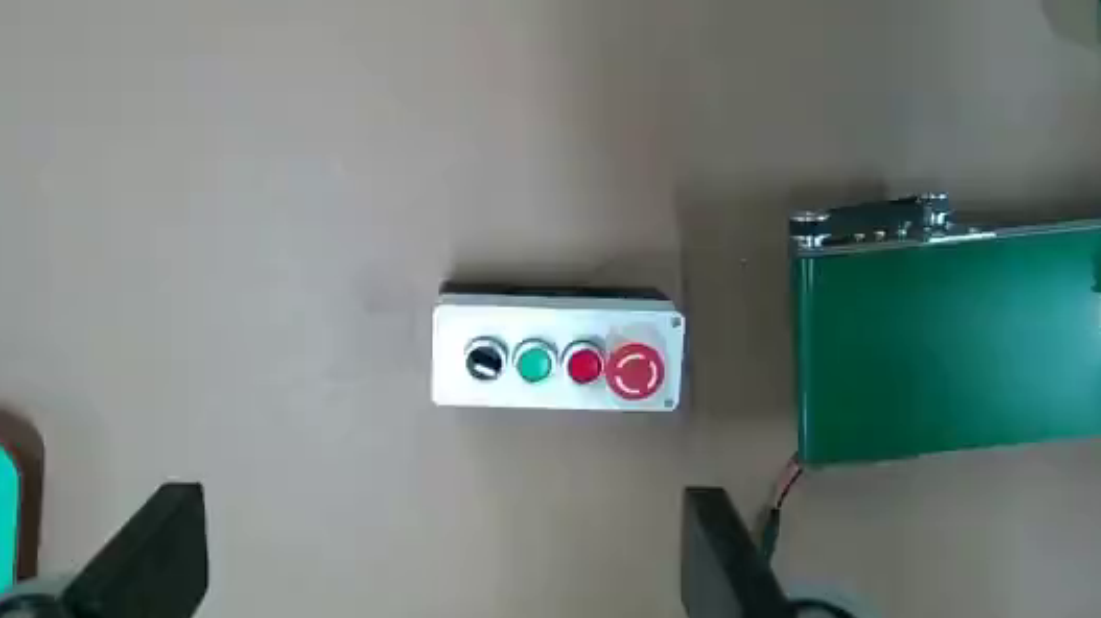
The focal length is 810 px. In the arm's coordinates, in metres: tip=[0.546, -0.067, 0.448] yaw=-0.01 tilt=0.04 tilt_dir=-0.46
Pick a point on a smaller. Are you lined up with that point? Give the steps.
Smaller: at (583, 362)
Going straight down, the gripper lands at: (470, 218)
Error right in the picture ~ 0.075 m
Error up in the picture ~ -0.088 m
Picture right, in the arm's axes = (cos(yaw), sin(yaw)) = (cos(-0.01), sin(-0.01)) = (1.000, -0.010)
Picture up, in the arm's axes = (-sin(yaw), cos(yaw)) = (0.010, 1.000)
Move = error right * picture right + error up * picture up = 0.075 * (1.000, -0.010) + (-0.088) * (0.010, 1.000) = (0.074, -0.089) m
Goal = tip + move = (0.546, -0.067) + (0.074, -0.089) = (0.620, -0.156) m
Distance to move = sqrt(0.074**2 + (-0.089)**2) = 0.116 m
Lined up (within 0.02 m)? 0.116 >= 0.02, so no
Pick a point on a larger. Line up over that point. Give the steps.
Larger: at (636, 370)
Going straight down, the gripper lands at: (470, 218)
Error right in the picture ~ 0.109 m
Error up in the picture ~ -0.091 m
Picture right, in the arm's axes = (cos(yaw), sin(yaw)) = (cos(-0.01), sin(-0.01)) = (1.000, -0.010)
Picture up, in the arm's axes = (-sin(yaw), cos(yaw)) = (0.010, 1.000)
Move = error right * picture right + error up * picture up = 0.109 * (1.000, -0.010) + (-0.091) * (0.010, 1.000) = (0.108, -0.092) m
Goal = tip + move = (0.546, -0.067) + (0.108, -0.092) = (0.654, -0.159) m
Distance to move = sqrt(0.108**2 + (-0.092)**2) = 0.142 m
Lined up before the move (within 0.02 m)? 0.142 >= 0.02, so no
